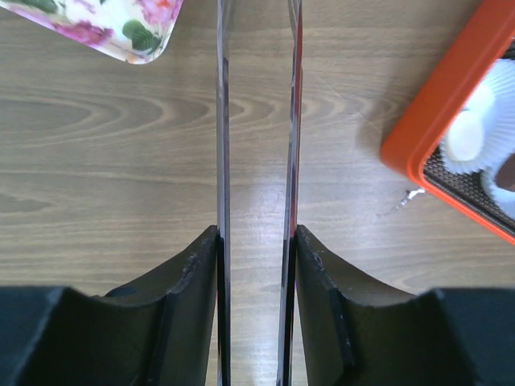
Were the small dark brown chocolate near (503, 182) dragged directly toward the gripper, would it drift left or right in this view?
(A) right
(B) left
(B)
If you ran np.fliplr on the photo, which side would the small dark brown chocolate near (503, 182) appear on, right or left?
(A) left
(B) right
(A)
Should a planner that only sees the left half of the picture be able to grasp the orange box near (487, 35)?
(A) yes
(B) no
(B)
